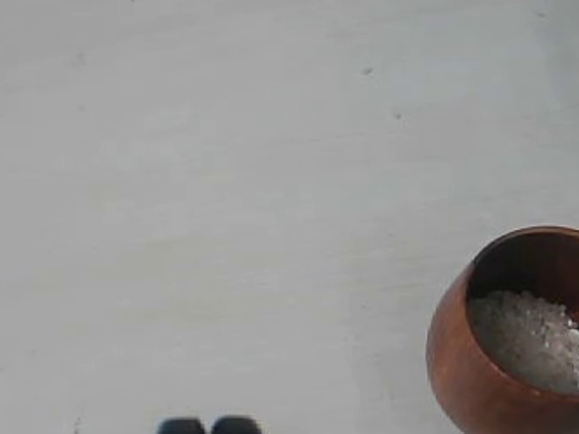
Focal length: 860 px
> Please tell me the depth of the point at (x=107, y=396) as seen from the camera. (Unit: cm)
The depth is 37.0 centimetres.
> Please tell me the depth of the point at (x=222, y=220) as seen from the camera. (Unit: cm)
The depth is 41.6 centimetres.
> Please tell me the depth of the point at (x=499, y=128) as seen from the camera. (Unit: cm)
The depth is 44.5 centimetres.
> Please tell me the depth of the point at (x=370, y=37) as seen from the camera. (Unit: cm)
The depth is 47.5 centimetres.
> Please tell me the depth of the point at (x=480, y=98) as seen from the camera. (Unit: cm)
The depth is 45.4 centimetres.
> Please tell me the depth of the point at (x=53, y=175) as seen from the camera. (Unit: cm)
The depth is 42.9 centimetres.
